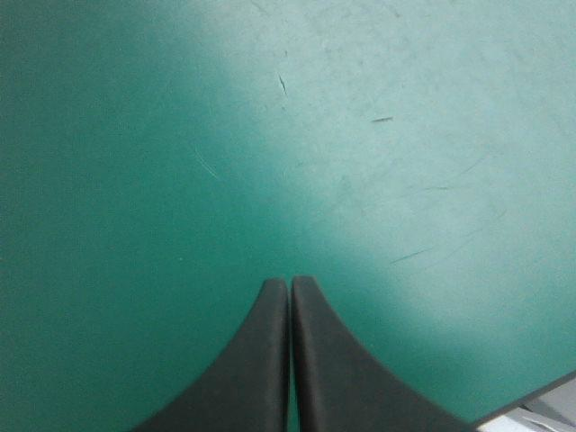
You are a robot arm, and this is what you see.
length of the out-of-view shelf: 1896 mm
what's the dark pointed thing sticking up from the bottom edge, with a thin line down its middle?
it looks like the closed tips of the gripper's fingers.
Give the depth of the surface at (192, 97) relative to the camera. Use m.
0.214 meters
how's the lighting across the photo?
uneven, brighter toward the upper right
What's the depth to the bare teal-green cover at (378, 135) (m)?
0.197 meters
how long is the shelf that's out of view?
the out-of-view shelf is 1896 mm long.
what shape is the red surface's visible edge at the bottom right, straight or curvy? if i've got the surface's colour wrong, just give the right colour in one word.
green
